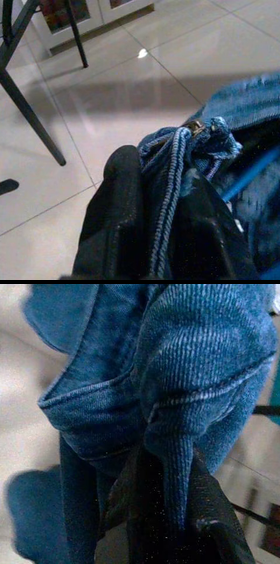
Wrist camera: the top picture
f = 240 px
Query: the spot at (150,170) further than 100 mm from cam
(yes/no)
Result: no
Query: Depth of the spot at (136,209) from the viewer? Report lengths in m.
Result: Roughly 0.058 m.
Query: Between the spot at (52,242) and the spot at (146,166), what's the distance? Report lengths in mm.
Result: Just about 836 mm.
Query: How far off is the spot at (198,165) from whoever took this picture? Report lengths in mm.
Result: I'd say 90 mm.
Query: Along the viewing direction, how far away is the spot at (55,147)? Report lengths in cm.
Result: I'd say 83.5 cm.
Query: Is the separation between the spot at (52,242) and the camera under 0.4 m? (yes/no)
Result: no
